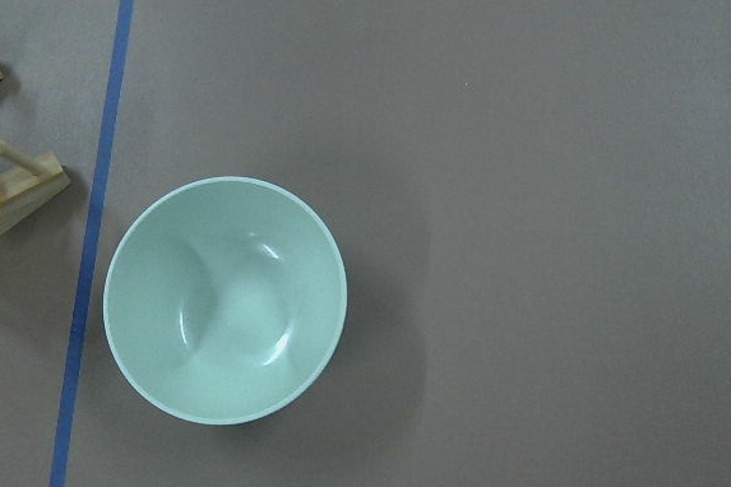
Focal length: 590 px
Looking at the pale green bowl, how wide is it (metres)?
0.134 meters
